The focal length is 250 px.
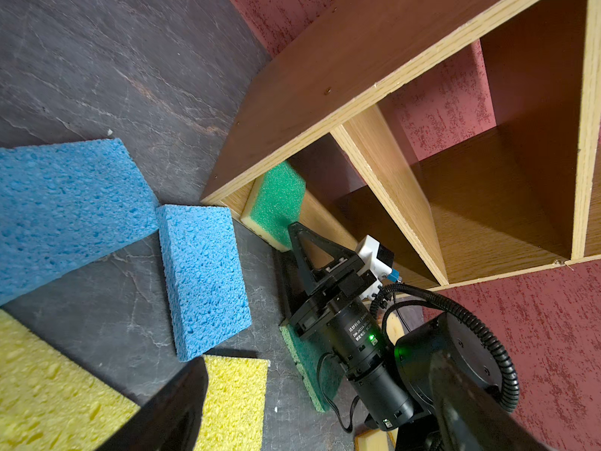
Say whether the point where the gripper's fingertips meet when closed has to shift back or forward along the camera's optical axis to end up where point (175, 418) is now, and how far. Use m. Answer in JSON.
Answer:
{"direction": "back", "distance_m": 0.017}

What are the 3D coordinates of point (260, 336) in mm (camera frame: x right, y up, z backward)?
(-44, -117, -293)

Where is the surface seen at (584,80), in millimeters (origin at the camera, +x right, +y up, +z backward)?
(178, 85, -146)

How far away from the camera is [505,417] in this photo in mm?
61

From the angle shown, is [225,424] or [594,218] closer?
[225,424]

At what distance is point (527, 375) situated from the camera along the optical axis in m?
0.628

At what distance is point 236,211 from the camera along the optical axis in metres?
0.294

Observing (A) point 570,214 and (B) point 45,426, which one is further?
(A) point 570,214

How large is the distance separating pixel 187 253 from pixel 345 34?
254 mm

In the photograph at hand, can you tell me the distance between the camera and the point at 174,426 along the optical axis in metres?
0.077

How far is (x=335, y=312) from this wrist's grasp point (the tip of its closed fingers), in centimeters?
14.5

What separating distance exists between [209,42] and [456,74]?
476mm

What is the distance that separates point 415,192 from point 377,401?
26.8 centimetres

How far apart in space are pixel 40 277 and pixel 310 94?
0.223 m

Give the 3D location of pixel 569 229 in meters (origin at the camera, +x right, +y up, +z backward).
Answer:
(0.294, -0.004, -0.257)

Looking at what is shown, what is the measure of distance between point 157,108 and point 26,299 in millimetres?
193

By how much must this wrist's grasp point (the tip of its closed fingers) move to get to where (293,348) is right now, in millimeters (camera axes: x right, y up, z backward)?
(-13, -89, -216)

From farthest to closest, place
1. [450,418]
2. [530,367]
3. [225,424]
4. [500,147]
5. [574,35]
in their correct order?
1. [530,367]
2. [500,147]
3. [225,424]
4. [574,35]
5. [450,418]

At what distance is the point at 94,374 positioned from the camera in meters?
0.180

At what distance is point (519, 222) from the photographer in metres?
0.338

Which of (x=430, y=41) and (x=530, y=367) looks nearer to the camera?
(x=430, y=41)

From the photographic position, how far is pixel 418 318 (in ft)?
2.497

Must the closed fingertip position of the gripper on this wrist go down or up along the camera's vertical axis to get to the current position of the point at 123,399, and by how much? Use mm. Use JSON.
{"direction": "down", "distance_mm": 56}

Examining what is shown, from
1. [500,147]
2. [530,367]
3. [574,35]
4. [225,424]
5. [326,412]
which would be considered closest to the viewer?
[574,35]

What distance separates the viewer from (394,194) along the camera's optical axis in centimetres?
26.2

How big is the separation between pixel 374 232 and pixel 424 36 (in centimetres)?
37.1

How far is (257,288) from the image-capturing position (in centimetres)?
31.0
